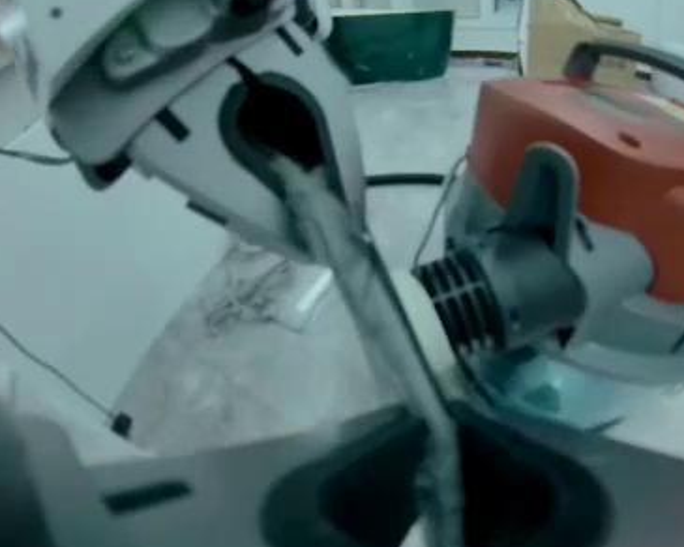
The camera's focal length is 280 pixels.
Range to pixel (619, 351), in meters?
0.106 meters.
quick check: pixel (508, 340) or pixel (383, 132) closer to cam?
Pixel (508, 340).
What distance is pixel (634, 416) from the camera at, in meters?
0.264 meters.
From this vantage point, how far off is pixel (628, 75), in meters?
0.954 meters.
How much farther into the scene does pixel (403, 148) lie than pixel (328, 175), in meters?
0.970 meters.
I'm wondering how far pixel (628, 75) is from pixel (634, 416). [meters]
2.166 meters.
